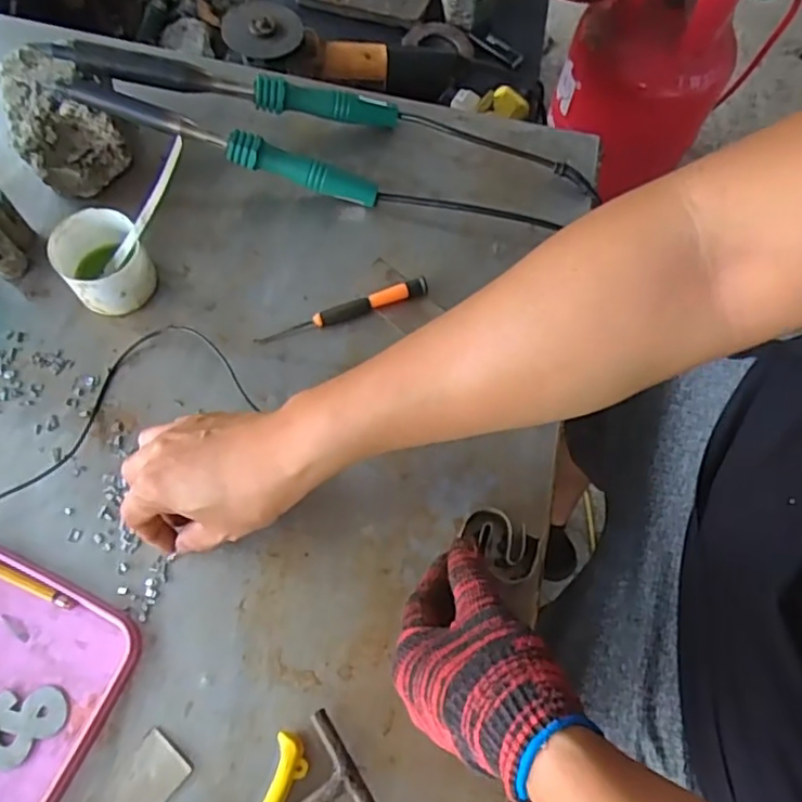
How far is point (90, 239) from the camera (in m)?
0.496
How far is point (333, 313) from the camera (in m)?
0.530
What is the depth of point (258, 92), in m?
0.552
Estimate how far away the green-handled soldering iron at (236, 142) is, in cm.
54.5
